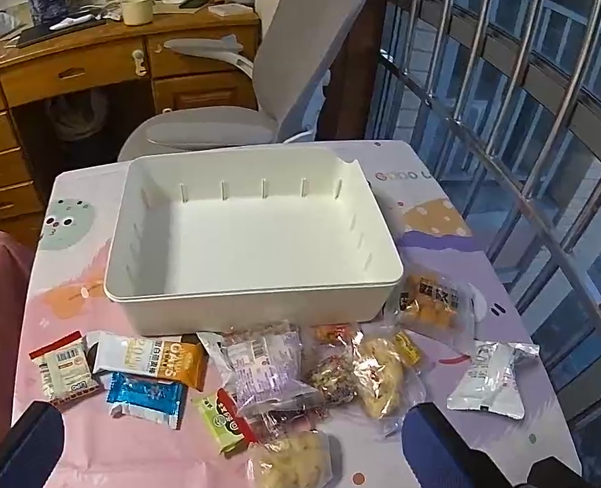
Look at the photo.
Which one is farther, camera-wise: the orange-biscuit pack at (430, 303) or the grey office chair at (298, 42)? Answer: The grey office chair
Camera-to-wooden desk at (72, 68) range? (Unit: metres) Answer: 1.025 m
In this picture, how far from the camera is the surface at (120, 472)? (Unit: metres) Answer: 0.326 m
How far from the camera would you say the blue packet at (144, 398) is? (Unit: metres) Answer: 0.369 m
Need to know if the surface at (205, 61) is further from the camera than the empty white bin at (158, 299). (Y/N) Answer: Y
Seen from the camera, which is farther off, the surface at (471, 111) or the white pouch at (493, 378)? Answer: The surface at (471, 111)
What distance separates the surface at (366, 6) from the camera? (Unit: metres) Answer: 0.888 m
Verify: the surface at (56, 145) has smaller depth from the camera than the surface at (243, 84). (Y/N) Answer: N
